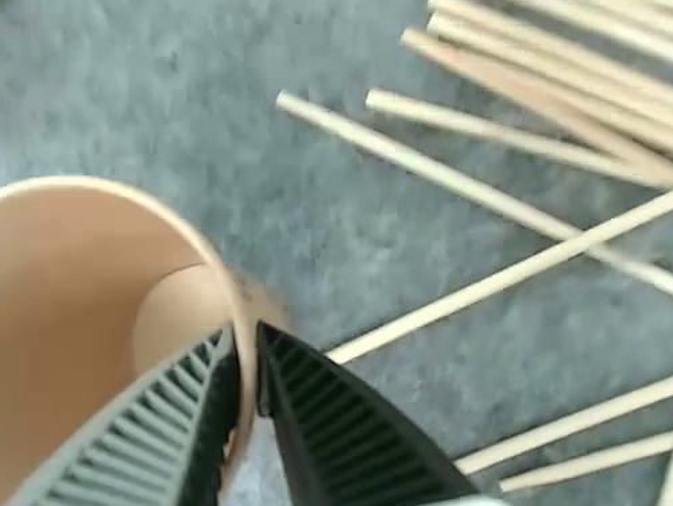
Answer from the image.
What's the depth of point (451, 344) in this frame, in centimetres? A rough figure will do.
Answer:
Approx. 21 cm
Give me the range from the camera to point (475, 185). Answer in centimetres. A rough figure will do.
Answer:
Approx. 20 cm
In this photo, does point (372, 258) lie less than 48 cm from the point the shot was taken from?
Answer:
Yes
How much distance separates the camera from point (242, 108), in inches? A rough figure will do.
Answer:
Approx. 8 in
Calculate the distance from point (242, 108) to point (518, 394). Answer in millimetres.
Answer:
Approx. 135 mm
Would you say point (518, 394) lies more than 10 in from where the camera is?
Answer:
No
